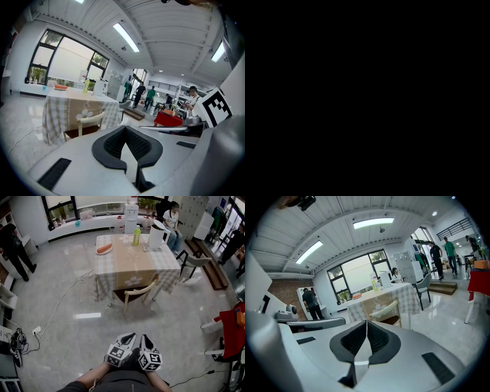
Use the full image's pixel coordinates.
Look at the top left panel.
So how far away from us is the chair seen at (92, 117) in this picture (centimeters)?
40
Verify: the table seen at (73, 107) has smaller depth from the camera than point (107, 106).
Yes
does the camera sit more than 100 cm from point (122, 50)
Yes
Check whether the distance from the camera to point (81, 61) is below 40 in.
No
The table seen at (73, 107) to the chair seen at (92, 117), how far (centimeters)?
19
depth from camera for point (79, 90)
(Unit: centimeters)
74
